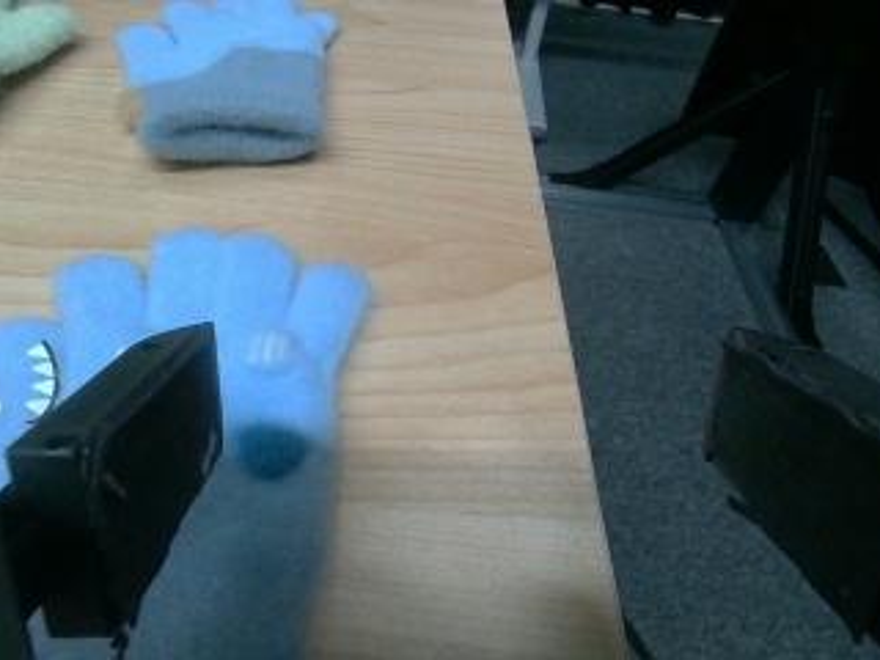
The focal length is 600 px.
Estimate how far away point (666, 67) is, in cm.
175.1
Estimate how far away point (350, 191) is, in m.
0.194
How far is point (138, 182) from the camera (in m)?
0.187
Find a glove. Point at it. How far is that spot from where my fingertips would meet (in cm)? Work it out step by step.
Where the fingertips would meet: pixel (450, 364), depth ≈ 11.2 cm
Glove: pixel (224, 70), depth ≈ 21.2 cm
Ahead = object depth − fingertip depth = 21.2 − 11.2 = 10.0 cm
Right of the fingertips ≈ -7.3 cm
Down from the fingertips ≈ -9.9 cm
Total distance = √(ahead² + right² + down²) = √(10.0² + (-7.3)² + (-9.9)²) = 15.9 cm
